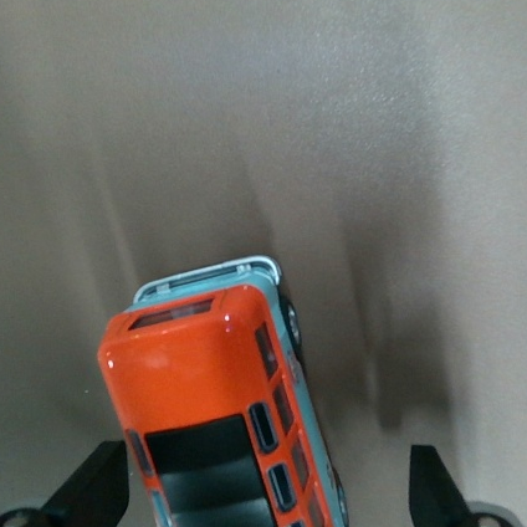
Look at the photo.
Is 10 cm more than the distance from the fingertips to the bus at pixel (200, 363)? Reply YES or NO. YES
